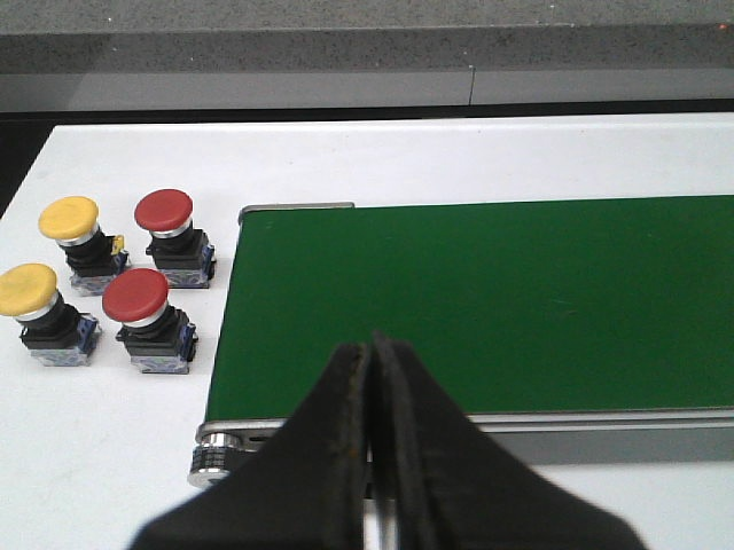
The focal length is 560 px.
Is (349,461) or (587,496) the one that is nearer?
(349,461)

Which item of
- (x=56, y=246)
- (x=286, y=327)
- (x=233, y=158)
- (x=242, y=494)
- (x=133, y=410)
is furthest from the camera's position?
(x=233, y=158)

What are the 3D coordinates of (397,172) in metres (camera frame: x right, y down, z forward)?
(0.026, -0.070, 0.507)

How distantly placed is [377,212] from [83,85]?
34.4 cm

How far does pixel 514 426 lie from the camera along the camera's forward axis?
289 mm

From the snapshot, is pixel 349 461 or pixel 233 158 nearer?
pixel 349 461

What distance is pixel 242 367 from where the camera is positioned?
0.307 m

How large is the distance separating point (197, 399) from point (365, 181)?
0.233 m

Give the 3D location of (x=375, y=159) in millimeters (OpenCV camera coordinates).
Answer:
(7, -83, 519)

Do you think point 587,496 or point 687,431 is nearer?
point 687,431

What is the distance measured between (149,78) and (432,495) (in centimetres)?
54.5

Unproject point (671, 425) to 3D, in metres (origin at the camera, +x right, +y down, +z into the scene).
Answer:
(0.157, 0.091, 0.293)

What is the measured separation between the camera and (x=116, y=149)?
1.763ft

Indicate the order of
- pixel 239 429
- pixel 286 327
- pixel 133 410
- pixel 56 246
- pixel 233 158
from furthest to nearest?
pixel 233 158
pixel 56 246
pixel 133 410
pixel 286 327
pixel 239 429

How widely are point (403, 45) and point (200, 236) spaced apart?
24.2 cm

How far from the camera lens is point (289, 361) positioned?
1.011 feet

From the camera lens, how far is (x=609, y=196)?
47.9 cm

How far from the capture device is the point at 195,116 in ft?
1.848

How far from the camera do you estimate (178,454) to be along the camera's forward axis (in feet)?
1.134

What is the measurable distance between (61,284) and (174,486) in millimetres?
192

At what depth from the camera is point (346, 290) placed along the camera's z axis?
33.9 centimetres

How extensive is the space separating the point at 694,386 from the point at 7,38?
1.907 feet

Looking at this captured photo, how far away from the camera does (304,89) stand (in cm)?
53.8
